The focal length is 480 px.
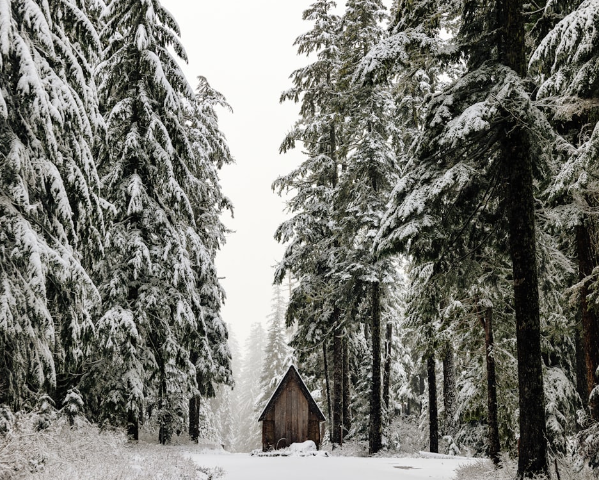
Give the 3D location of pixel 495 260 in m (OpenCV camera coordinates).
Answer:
(5.12, 0.54, 12.65)

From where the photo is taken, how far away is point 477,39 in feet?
35.5

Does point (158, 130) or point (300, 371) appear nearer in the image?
point (158, 130)

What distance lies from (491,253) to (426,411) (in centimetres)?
2013

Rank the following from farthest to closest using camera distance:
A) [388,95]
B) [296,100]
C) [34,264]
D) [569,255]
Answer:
[296,100], [388,95], [569,255], [34,264]

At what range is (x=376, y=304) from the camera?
20374 mm

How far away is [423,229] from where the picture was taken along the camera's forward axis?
33.2 feet

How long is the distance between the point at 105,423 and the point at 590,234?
43.8ft

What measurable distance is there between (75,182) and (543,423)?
10316 millimetres

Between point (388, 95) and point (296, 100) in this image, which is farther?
point (296, 100)

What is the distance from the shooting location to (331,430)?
27.3 m

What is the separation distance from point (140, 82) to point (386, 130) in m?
10.7

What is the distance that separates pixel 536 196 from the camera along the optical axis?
12266 millimetres

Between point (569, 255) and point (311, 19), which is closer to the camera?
point (569, 255)

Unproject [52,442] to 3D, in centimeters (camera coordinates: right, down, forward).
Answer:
(-478, 392, 926)

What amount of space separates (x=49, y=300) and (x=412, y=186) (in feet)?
26.7

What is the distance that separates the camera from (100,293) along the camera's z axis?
14.3 m

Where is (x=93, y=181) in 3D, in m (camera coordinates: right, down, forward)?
(-4.60, -1.32, 10.69)

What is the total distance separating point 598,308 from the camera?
10.1 meters

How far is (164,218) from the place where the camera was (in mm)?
15377

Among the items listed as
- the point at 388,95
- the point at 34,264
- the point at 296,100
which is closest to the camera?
the point at 34,264

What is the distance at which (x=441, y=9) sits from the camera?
35.0ft

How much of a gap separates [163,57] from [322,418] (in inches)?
729
